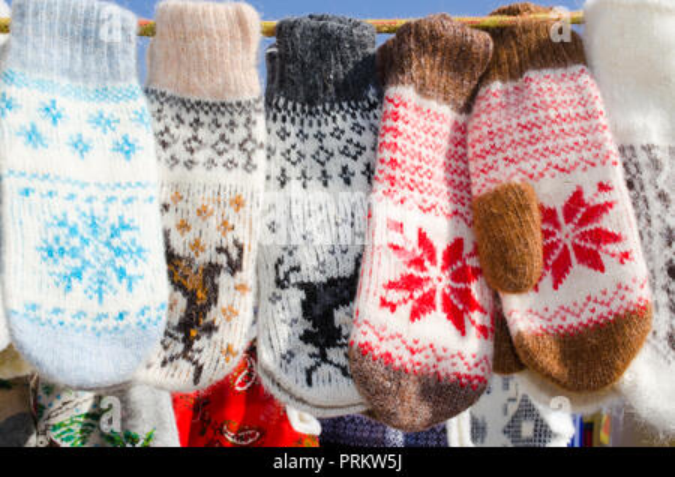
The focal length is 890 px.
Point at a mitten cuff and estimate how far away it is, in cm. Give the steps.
Position in the image: (435, 59)
Edges: (378, 57), (488, 60)
Span in pixels = sqrt((488 - 378)^2 + (60 - 57)^2) = 110 px
Physical span ≈ 7.0 cm
Depth = focal length * physical span / span in pixels = 890 * 7.0 / 110 = 56.6 cm
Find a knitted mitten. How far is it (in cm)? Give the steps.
Position in the image: (425, 237)
Edges: (416, 429), (431, 18)
Span in pixels = sqrt((431 - 416)^2 + (429 - 18)^2) = 411 px
Physical span ≈ 25.1 cm
Depth = focal length * physical span / span in pixels = 890 * 25.1 / 411 = 54.4 cm
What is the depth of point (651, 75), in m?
0.572
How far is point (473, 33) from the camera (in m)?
0.573
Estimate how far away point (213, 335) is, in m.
0.537
